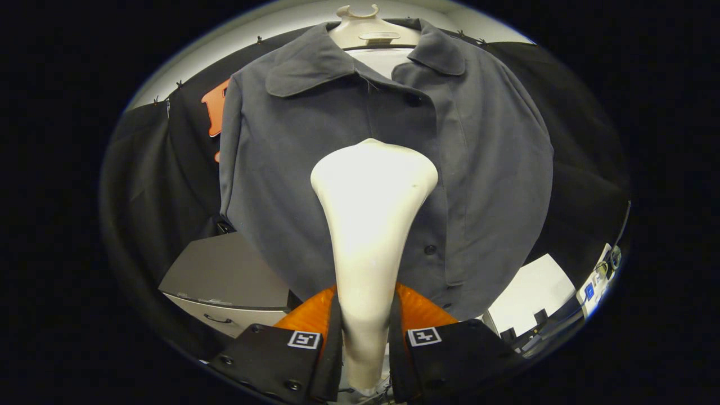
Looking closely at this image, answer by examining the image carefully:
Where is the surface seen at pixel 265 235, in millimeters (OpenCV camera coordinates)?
(-102, 31, 168)

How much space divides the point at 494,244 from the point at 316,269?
245 millimetres

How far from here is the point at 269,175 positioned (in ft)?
0.521

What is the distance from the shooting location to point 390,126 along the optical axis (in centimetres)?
14.9

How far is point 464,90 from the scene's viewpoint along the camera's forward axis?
137 millimetres

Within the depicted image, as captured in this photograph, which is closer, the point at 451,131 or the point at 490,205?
the point at 451,131

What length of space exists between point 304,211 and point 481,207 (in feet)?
0.658

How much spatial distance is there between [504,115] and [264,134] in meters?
0.276

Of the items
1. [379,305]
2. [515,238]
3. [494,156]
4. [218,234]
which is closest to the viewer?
[379,305]

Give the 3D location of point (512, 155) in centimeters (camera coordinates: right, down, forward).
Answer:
(18.6, -7.9, 16.6)

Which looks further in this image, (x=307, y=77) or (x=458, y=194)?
(x=458, y=194)

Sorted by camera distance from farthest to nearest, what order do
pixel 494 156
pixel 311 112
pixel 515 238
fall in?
pixel 515 238 > pixel 494 156 > pixel 311 112

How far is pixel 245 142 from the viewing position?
0.143 metres

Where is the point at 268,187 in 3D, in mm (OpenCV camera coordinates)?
(-95, -26, 163)

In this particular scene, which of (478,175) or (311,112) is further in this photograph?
(478,175)

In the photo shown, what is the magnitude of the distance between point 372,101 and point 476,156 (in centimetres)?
12.6

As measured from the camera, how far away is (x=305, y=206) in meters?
0.176

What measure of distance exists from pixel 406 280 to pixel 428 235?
0.080 metres

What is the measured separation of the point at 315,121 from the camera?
14.5 cm

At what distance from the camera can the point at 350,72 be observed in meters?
0.114

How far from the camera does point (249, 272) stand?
29.1 cm

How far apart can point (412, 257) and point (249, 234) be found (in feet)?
0.607

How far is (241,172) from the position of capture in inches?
5.83
